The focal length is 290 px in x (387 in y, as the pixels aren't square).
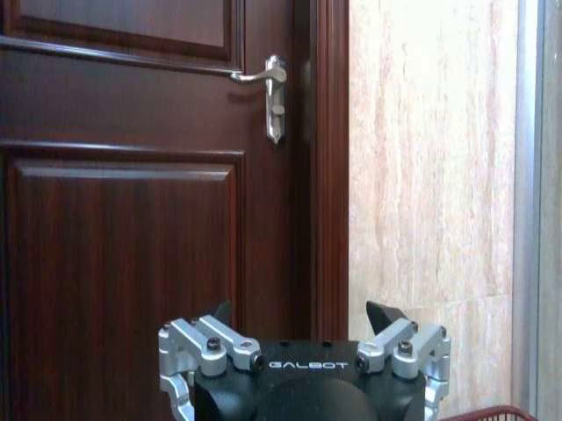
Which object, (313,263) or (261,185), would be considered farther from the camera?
(261,185)

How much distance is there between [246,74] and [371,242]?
0.392 m

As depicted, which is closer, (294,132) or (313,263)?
(313,263)

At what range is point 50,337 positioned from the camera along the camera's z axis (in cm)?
54.2

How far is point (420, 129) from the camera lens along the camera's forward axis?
64.3cm

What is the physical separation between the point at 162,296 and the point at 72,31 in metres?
0.424

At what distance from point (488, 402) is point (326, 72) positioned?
28.01 inches

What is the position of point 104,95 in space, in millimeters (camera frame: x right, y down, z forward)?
(-353, -172, 559)

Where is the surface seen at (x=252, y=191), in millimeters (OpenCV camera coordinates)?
(-71, -34, 640)

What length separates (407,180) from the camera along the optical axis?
24.99 inches

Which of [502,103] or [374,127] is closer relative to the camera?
[374,127]

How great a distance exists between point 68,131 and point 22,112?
7.4 centimetres

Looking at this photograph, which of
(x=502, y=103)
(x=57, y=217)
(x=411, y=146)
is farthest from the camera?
(x=502, y=103)

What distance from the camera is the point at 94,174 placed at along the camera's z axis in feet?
1.824

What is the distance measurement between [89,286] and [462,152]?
84.8 centimetres

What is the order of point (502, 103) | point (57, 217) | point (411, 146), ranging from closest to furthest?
point (57, 217), point (411, 146), point (502, 103)

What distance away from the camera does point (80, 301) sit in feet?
1.819

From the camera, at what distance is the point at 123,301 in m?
0.576

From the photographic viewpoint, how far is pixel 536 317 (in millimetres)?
688

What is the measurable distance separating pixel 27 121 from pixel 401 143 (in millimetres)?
741

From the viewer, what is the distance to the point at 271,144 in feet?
2.128

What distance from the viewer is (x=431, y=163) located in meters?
0.652

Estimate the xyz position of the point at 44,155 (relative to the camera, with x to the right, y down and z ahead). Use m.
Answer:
(-0.450, -0.079, 0.532)
